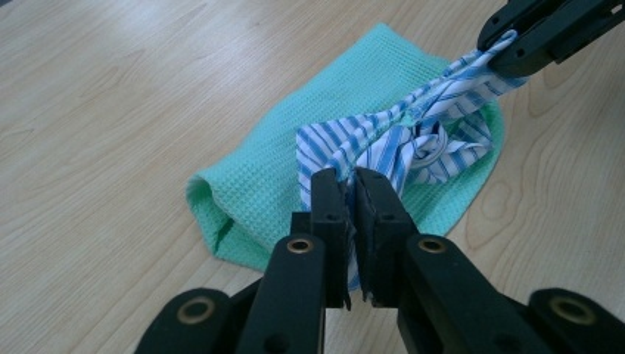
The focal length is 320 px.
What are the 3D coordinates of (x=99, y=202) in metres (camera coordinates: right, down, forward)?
(-0.127, 0.015, 0.190)

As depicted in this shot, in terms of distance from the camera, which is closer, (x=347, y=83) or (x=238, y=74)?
(x=347, y=83)

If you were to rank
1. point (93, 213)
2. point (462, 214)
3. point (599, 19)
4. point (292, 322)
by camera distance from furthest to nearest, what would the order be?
point (93, 213) > point (462, 214) > point (599, 19) > point (292, 322)

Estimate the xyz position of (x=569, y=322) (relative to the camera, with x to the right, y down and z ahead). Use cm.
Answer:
(4.2, 2.4, 5.1)

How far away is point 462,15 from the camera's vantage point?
247 millimetres

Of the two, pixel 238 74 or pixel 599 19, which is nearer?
pixel 599 19

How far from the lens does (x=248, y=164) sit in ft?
0.47

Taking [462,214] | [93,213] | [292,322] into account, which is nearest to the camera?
[292,322]

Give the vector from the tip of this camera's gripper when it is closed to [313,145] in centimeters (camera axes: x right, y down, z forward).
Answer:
(-0.9, -2.3, 4.5)

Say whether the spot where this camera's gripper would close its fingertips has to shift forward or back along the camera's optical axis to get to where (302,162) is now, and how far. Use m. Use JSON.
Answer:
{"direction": "forward", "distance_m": 0.038}

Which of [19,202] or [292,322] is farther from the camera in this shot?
[19,202]

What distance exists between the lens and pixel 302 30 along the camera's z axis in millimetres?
255

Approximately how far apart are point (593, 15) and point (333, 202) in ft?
0.41

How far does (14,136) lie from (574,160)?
35.9 cm

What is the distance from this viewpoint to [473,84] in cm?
14.5

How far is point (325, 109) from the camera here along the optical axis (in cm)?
19.5

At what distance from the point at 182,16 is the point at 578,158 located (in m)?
0.31

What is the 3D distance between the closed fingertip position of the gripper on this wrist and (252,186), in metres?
0.04

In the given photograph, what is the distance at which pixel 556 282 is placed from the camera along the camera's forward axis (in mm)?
146

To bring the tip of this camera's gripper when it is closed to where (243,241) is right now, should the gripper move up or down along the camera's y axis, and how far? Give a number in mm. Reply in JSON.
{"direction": "down", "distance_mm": 26}

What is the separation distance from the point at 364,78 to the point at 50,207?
20.9cm

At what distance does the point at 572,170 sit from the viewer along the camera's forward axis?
0.17m

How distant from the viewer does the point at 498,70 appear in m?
0.14

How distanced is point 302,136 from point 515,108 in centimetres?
13.7

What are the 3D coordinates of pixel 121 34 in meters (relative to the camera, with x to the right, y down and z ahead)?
(-0.165, -0.123, 0.274)

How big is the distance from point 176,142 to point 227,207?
10.0 cm

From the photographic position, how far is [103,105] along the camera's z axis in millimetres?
231
